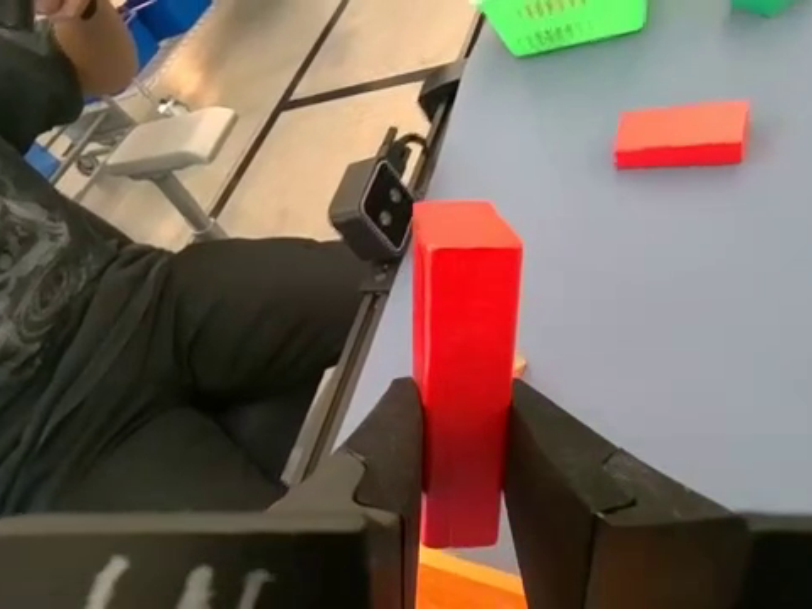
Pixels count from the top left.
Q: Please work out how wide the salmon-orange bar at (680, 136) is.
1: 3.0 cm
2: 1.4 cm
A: 1
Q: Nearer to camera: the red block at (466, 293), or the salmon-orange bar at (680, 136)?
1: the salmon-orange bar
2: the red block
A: 2
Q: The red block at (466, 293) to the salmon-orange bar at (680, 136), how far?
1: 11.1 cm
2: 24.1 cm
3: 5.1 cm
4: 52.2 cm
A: 2
